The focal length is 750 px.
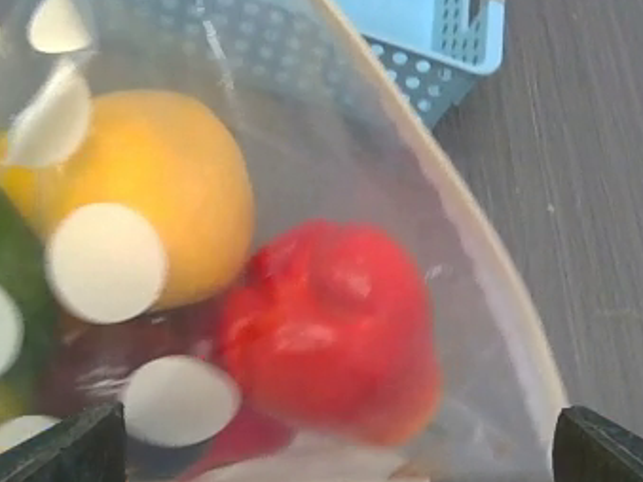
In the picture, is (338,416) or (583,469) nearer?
(583,469)

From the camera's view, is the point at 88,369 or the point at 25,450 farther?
the point at 88,369

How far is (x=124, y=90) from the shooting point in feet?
0.655

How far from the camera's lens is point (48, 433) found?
12.5 centimetres

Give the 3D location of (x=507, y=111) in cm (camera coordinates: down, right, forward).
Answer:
(-9.5, 13.7, 56.0)

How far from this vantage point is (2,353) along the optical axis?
18.5 centimetres

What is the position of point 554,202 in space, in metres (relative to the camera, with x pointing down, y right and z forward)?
(-0.027, 0.166, 0.532)

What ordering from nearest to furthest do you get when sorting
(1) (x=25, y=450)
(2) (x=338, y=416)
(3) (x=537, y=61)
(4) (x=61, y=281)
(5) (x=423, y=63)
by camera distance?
(1) (x=25, y=450) → (4) (x=61, y=281) → (2) (x=338, y=416) → (5) (x=423, y=63) → (3) (x=537, y=61)

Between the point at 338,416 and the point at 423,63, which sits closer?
the point at 338,416

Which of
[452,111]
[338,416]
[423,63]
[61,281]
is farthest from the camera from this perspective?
[452,111]

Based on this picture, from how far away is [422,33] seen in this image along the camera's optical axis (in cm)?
56.9

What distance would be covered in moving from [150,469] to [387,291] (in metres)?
0.083

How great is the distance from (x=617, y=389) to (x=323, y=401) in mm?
334

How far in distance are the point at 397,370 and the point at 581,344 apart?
0.310 m

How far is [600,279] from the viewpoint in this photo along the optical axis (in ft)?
1.677

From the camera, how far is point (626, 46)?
0.641 metres

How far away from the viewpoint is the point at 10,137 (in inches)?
7.31

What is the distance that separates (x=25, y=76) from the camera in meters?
0.190

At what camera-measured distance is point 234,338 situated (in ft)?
0.659

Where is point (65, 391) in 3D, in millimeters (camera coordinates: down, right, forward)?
(39, -66, 192)

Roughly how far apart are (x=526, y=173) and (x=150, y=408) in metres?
0.403

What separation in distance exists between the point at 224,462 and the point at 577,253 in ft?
1.223

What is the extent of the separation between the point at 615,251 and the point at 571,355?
0.099 m
